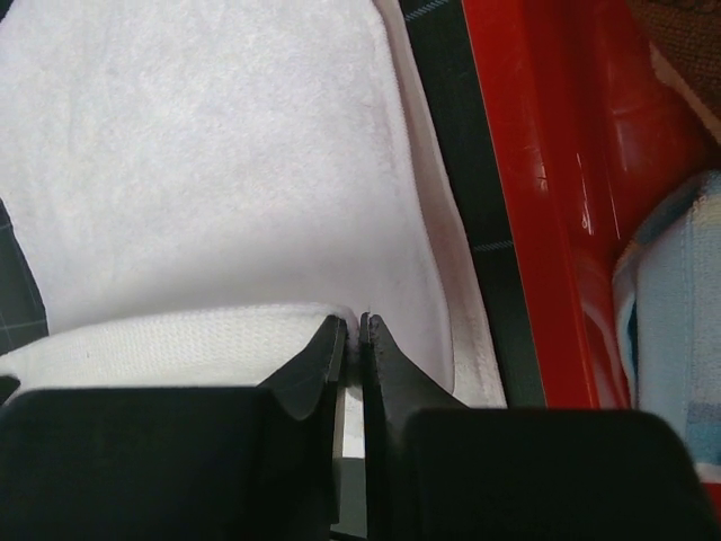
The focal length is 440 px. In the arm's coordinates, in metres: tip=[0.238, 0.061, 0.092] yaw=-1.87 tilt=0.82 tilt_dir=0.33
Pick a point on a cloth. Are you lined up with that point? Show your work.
Cloth: at (667, 278)
Going straight down, the gripper lands at: (433, 281)
Gap right in the image ~ 0.087 m
Gap up in the image ~ 0.019 m
Image right, in the arm's axes = (cos(yaw), sin(yaw)) = (cos(-1.87), sin(-1.87)) = (-0.295, -0.956)
Image up, in the arm's axes = (-sin(yaw), cos(yaw)) = (0.956, -0.295)
Move = gap right * image right + gap up * image up = 0.087 * (-0.295, -0.956) + 0.019 * (0.956, -0.295) = (-0.008, -0.089) m
Goal = tip + move = (0.238, 0.061) + (-0.008, -0.089) = (0.230, -0.028) m
Distance to move = sqrt((-0.008)**2 + (-0.089)**2) = 0.089 m
Lined up (within 0.02 m)? 0.089 >= 0.02, so no
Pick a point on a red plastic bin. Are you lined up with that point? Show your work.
Red plastic bin: at (594, 140)
Going straight down, the gripper lands at: (433, 281)
Gap right in the image ~ 0.059 m
Gap up in the image ~ 0.062 m
Image right, in the arm's axes = (cos(yaw), sin(yaw)) = (cos(-1.87), sin(-1.87)) = (-0.295, -0.956)
Image up, in the arm's axes = (-sin(yaw), cos(yaw)) = (0.956, -0.295)
Move = gap right * image right + gap up * image up = 0.059 * (-0.295, -0.956) + 0.062 * (0.956, -0.295) = (0.042, -0.075) m
Goal = tip + move = (0.238, 0.061) + (0.042, -0.075) = (0.280, -0.014) m
Distance to move = sqrt(0.042**2 + (-0.075)**2) = 0.086 m
Lined up (within 0.02 m)? 0.086 >= 0.02, so no
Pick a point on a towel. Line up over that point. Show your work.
Towel: at (206, 152)
Going straight down, the gripper lands at: (433, 281)
Gap right in the image ~ -0.147 m
Gap up in the image ~ 0.058 m
Image right, in the arm's axes = (cos(yaw), sin(yaw)) = (cos(-1.87), sin(-1.87)) = (-0.295, -0.956)
Image up, in the arm's axes = (-sin(yaw), cos(yaw)) = (0.956, -0.295)
Move = gap right * image right + gap up * image up = -0.147 * (-0.295, -0.956) + 0.058 * (0.956, -0.295) = (0.099, 0.123) m
Goal = tip + move = (0.238, 0.061) + (0.099, 0.123) = (0.337, 0.184) m
Distance to move = sqrt(0.099**2 + 0.123**2) = 0.158 m
Already lined up (within 0.02 m)? 0.158 >= 0.02, so no
